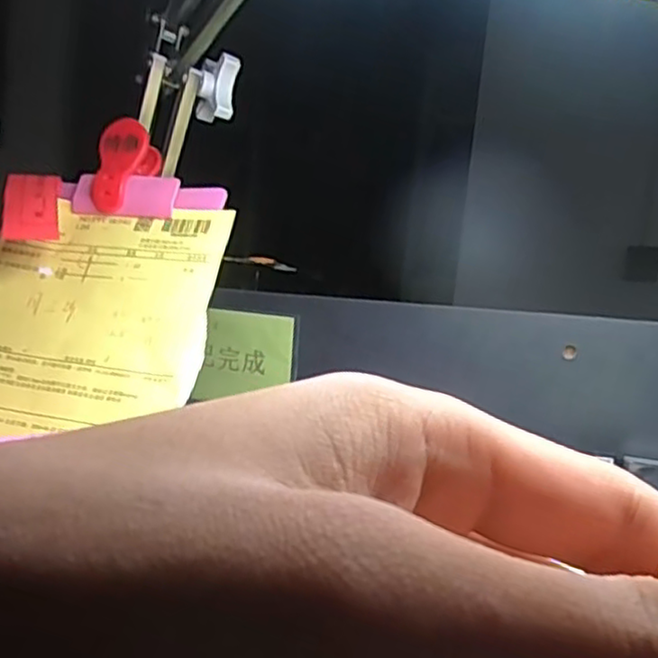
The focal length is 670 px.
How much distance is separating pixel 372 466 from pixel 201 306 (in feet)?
1.004

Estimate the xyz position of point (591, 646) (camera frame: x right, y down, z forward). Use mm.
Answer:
(26, 31, 61)

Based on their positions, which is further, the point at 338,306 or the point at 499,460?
the point at 338,306

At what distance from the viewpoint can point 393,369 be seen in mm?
555

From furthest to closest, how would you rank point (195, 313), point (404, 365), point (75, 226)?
point (404, 365) → point (75, 226) → point (195, 313)

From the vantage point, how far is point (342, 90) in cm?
53.9

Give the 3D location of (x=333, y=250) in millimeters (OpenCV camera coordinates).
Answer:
(4, -63, 585)

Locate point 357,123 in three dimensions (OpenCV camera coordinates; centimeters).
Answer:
(2.2, -15.3, 54.9)

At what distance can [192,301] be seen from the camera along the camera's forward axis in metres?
0.383

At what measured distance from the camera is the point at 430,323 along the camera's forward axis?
546mm

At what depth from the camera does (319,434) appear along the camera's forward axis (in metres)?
0.087

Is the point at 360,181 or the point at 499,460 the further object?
the point at 360,181

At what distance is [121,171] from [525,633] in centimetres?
42.2

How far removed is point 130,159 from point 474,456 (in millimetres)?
385

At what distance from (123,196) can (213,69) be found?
0.419 ft

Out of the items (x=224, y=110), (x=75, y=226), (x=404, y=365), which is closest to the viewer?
(x=75, y=226)

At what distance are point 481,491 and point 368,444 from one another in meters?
0.023

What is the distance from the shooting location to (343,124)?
55.0 centimetres

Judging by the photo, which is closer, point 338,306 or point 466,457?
point 466,457

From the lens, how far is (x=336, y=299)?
57.8 centimetres

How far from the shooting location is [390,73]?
53.3cm

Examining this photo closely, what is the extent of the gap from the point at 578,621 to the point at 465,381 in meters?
0.473

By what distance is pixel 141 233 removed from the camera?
0.424 meters
